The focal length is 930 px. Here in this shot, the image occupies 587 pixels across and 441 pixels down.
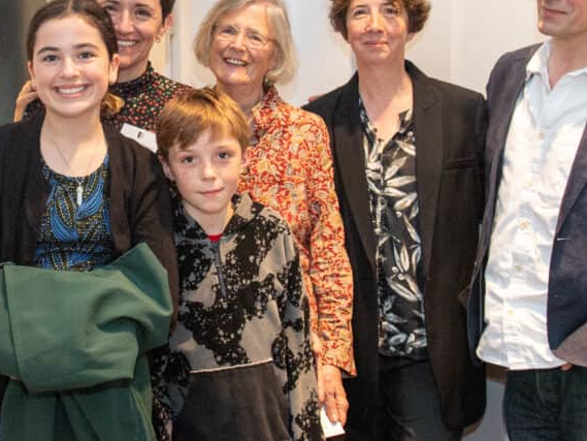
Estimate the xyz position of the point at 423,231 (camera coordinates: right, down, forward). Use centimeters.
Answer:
(25, 2, 194)

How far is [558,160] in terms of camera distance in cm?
180

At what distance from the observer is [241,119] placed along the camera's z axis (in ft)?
5.45

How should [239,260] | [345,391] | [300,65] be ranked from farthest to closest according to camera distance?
[300,65] → [345,391] → [239,260]

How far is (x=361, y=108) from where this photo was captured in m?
2.00

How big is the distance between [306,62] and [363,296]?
90cm

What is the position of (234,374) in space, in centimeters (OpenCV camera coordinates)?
(-10, 26, 164)

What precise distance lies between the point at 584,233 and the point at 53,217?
918mm

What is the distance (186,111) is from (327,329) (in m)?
0.50

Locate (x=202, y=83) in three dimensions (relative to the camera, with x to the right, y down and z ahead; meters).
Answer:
(-0.26, -0.40, 2.70)

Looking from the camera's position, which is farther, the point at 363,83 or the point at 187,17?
the point at 187,17

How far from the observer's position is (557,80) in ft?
6.04

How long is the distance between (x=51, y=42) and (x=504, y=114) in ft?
3.02

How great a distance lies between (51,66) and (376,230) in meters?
0.77

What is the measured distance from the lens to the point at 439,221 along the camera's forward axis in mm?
1932

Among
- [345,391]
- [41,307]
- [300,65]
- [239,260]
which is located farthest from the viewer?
[300,65]

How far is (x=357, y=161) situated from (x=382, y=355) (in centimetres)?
40

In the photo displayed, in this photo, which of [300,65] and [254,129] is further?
[300,65]

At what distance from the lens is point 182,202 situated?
65.5 inches

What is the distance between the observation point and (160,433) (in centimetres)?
165

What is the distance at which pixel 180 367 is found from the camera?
5.40 feet

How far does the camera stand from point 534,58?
1.88 metres
